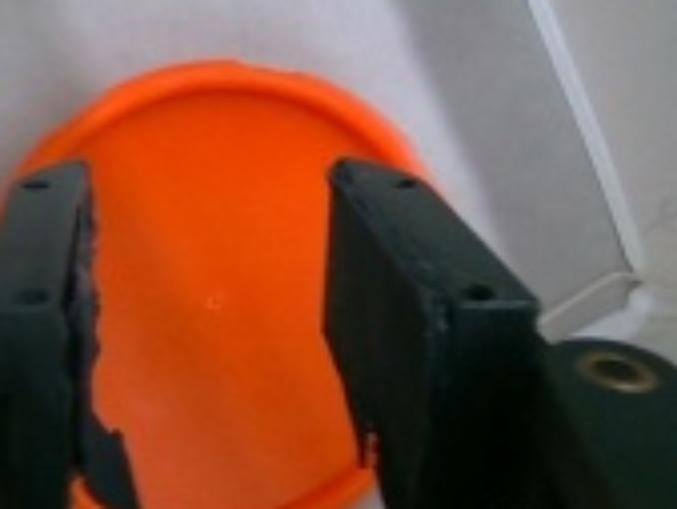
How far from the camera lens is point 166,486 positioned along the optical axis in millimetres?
269

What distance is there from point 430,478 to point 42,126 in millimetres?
216

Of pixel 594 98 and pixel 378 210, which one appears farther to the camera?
pixel 594 98

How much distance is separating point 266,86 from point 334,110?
0.02 m

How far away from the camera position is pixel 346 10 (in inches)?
12.31

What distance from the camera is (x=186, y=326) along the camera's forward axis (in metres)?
0.27

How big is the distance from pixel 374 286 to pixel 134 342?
18.7 centimetres

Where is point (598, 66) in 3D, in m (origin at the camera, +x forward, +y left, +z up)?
(0.346, -0.094, 0.070)

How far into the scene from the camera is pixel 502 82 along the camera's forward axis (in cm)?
34.1

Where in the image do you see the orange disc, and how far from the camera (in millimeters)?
[202,230], 266 millimeters

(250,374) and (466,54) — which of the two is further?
(466,54)

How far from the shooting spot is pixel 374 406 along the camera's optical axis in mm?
89

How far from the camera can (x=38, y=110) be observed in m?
0.26

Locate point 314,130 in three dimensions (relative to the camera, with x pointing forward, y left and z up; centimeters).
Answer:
(27.2, 0.8, 3.8)

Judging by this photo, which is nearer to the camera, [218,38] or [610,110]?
[218,38]

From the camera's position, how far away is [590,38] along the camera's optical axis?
1.127ft

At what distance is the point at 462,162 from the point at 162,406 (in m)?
0.14

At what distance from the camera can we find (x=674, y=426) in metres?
0.07
